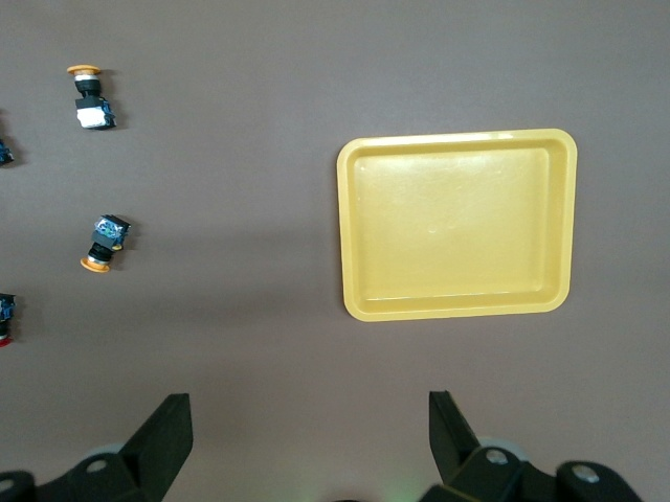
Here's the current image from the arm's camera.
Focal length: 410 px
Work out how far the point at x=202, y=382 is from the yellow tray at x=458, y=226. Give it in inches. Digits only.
18.5

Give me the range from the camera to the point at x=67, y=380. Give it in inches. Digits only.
25.5

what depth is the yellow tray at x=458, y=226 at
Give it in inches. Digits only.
23.6

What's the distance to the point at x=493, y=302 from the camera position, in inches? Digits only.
23.8

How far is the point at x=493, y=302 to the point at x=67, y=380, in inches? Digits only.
26.9

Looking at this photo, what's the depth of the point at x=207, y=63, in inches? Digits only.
21.9

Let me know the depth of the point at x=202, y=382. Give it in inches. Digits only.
25.5

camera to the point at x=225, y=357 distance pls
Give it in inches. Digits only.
25.2

